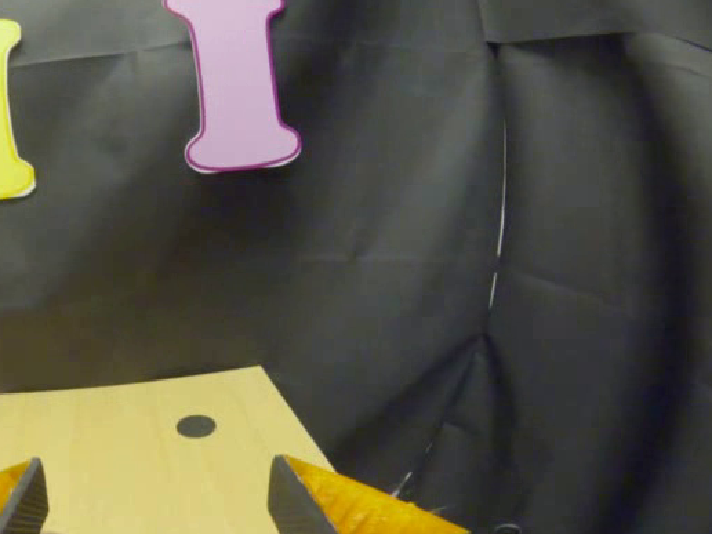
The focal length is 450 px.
### Can you tell if point (157, 465) is more than 30 centimeters away from the camera? Return a boolean.
true

### From the viewpoint of this shot, is point (133, 211) under 30 centimeters away? Return a boolean.
false

### Guess how far point (6, 311) is from the lens. Measure in cm. Digits only.
47.4

### Is point (471, 246) nearer to the point the photo was taken from than point (171, 293)? Return a boolean.
false

### Depth-wise, which is further back, point (236, 111) or point (454, 327)?
point (454, 327)

### How far do you reckon point (236, 111) is from point (6, 311)? Measure in cm. Digits only.
46.3

